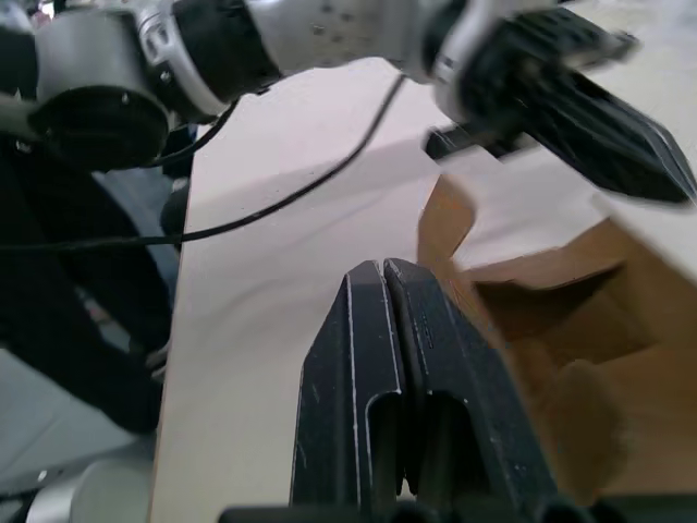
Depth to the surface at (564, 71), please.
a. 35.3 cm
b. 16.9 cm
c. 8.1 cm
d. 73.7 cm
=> b.
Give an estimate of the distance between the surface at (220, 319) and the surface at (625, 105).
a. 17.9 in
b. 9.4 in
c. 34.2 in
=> b.
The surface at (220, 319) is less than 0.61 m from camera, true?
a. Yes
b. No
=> a.
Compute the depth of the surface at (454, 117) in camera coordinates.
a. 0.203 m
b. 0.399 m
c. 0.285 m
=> a.
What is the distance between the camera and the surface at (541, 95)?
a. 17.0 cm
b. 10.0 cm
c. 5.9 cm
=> a.
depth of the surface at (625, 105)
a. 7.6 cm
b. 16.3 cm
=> b.
